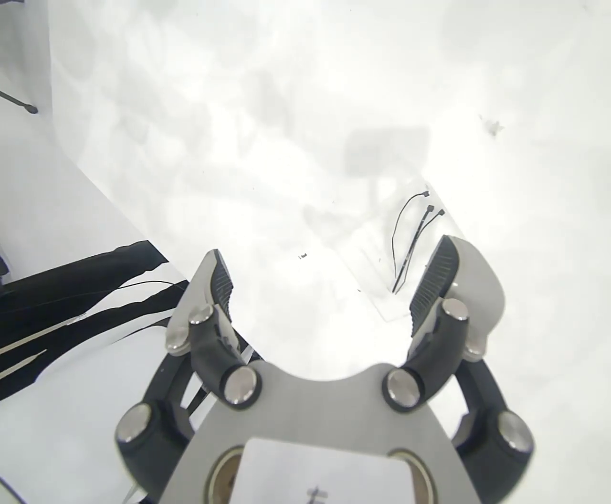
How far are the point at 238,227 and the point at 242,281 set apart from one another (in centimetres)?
8.1

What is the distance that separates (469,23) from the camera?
0.144 meters

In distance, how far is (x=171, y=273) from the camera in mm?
1365

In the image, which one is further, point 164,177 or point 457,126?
point 164,177

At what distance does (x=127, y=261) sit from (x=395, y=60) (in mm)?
1073

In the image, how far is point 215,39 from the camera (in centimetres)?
21.3

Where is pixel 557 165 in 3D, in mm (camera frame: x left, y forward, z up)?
(-165, 150, 50)

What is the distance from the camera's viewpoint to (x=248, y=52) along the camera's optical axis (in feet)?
0.672

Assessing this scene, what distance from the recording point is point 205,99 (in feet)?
0.780

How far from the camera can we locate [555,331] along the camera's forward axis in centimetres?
18.2

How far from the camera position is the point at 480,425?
0.062 metres

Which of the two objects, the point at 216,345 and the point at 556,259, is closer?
the point at 216,345

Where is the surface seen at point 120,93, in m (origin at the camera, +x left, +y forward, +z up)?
(0.270, 0.281, 0.188)

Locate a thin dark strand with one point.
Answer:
(21, 101)

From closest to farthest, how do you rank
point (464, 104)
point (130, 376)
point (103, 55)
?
1. point (464, 104)
2. point (103, 55)
3. point (130, 376)

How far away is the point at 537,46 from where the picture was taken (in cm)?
13.6

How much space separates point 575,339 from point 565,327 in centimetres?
1.3

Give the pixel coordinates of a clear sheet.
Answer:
(367, 268)

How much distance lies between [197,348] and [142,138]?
34.9 centimetres
